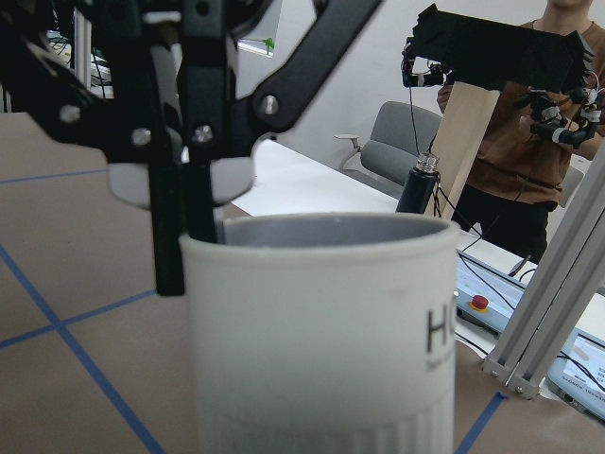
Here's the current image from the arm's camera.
The range from the camera to pixel (x=465, y=270) is 0.996 metres.
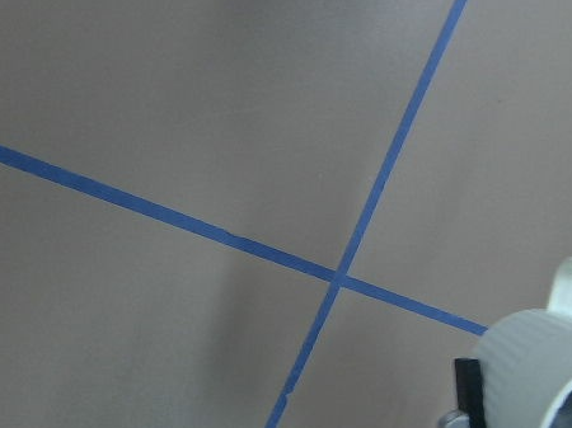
The range from the camera to pixel (x=313, y=386) is 0.483 metres.
